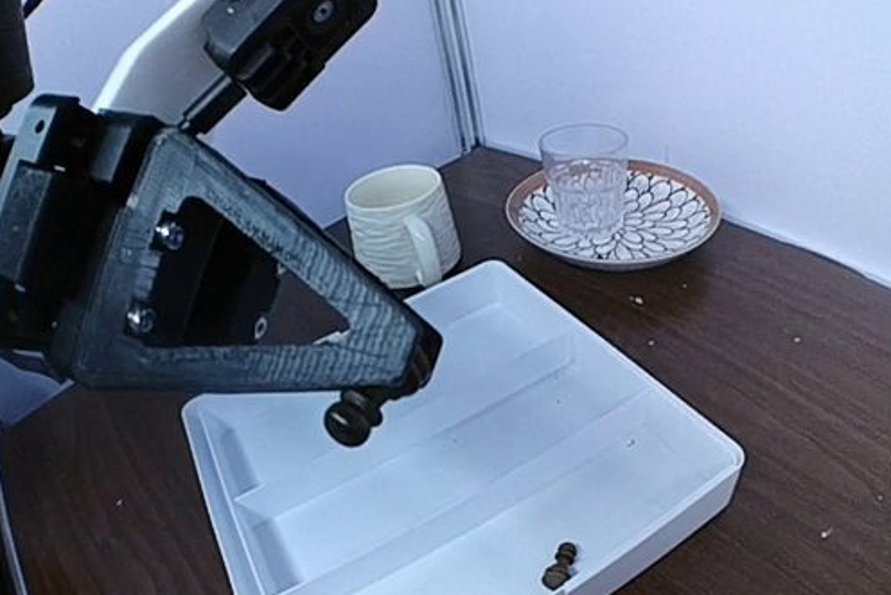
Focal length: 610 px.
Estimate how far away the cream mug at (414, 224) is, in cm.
55.0
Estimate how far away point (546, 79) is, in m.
0.672
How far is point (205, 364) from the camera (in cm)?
13.3
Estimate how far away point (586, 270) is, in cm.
53.1
